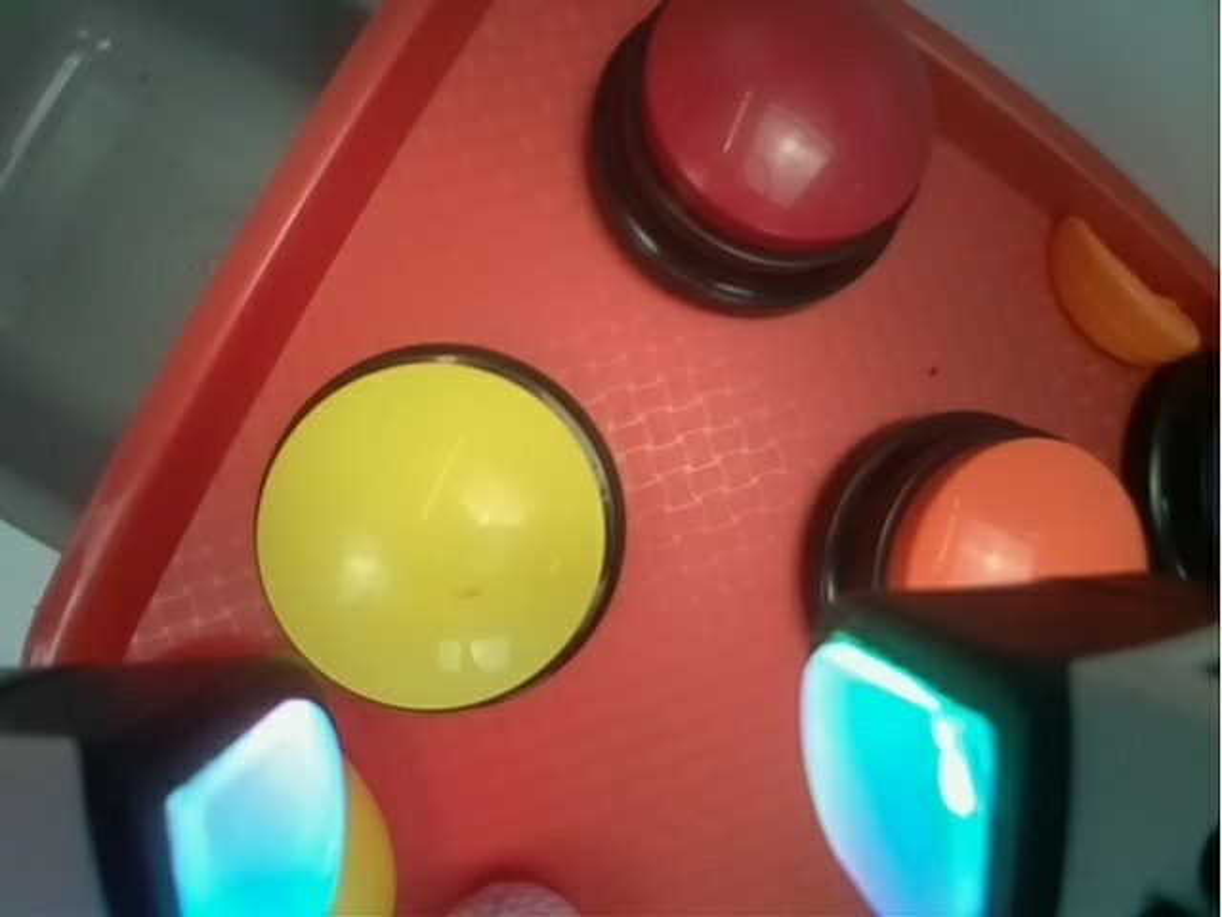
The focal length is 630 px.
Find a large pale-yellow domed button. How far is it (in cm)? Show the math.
Location: (440, 535)
Opposite edges: (256, 531), (621, 531)
Span in pixels = 621 - 256 = 365 px
Physical span: about 7.6 cm
Depth = focal length * physical span / span in pixels = 630 * 7.6 / 365 = 13.1 cm
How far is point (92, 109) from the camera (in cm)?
20.3
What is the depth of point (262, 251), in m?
0.142
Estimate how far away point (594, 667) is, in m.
0.163
